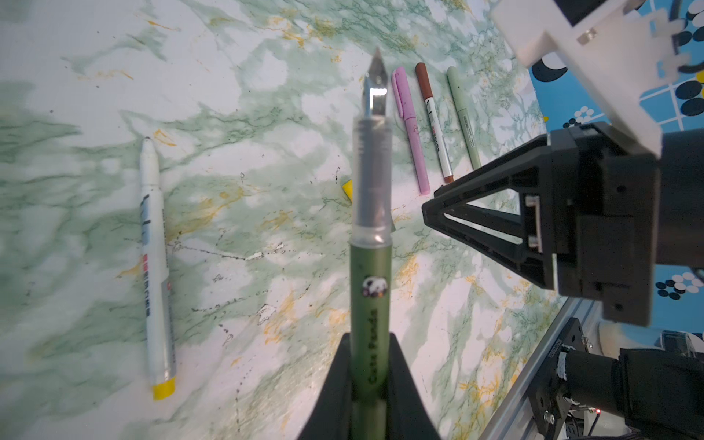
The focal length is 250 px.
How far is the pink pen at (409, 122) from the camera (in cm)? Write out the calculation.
Real span ≈ 13.4 cm
Edge pixels: (396, 68), (426, 194)
Span in the image = sqrt((426 - 396)^2 + (194 - 68)^2) = 130 px
Depth = focal length * real span / span in the image = 250 * 13.4 / 130 = 25.8 cm
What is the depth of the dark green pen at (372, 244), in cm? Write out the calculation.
Real span ≈ 1.1 cm
Edge pixels: (350, 244), (391, 244)
Span in the image = 391 - 350 = 41 px
Depth = focal length * real span / span in the image = 250 * 1.1 / 41 = 6.7 cm
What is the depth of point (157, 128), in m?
0.15
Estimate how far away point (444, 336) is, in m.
0.25
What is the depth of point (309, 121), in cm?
20.9
